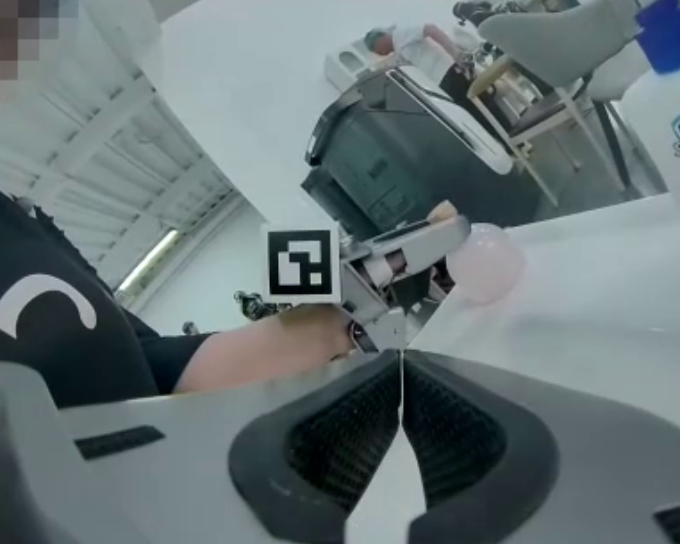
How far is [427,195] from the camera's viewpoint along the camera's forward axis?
3.392 feet

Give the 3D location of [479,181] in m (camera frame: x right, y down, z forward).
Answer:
(0.610, -0.393, 1.031)

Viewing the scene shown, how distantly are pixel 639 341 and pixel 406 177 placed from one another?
104.2 cm

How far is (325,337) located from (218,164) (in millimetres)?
1518

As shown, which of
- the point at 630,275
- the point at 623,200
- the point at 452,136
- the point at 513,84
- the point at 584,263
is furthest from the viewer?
the point at 513,84

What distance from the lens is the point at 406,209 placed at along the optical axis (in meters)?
1.130

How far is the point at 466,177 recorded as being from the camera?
3.357 feet

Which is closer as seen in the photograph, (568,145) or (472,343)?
(472,343)

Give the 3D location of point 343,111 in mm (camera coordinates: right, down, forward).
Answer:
(-8, -658, 995)

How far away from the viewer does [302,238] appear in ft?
0.706

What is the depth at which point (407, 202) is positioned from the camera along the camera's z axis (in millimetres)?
1096

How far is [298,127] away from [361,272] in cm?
235.4

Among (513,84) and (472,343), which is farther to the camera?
(513,84)

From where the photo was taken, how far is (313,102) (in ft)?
7.241

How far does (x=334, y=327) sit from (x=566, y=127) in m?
2.278

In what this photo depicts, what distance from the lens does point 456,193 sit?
102.0cm

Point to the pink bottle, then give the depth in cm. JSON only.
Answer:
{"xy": [488, 268], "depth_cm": 23.5}

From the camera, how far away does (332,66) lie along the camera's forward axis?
2.095 metres
